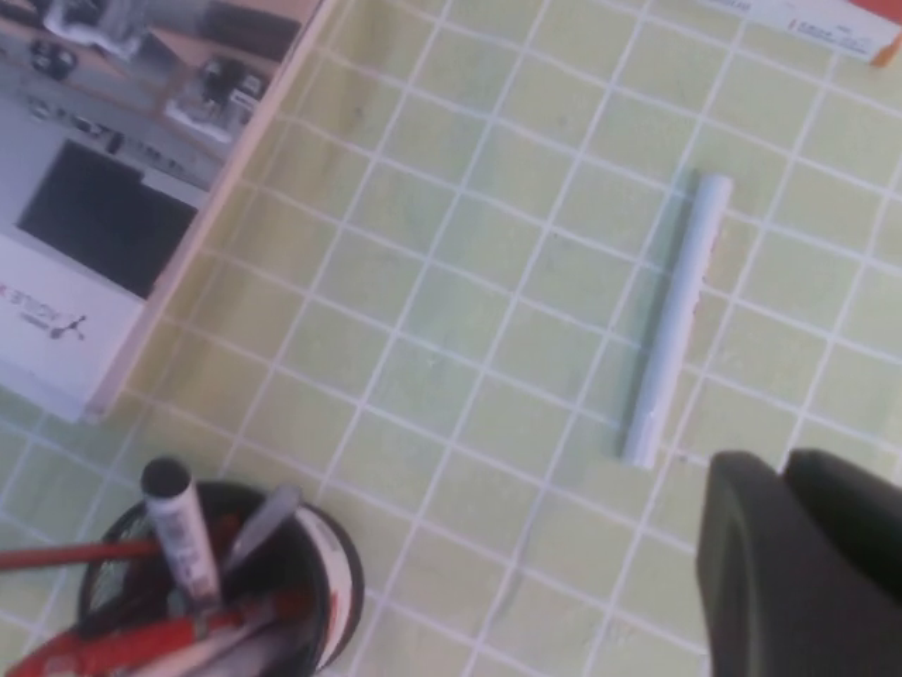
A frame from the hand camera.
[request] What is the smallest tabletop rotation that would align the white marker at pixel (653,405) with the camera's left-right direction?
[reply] 73°.
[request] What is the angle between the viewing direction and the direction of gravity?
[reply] 11°.
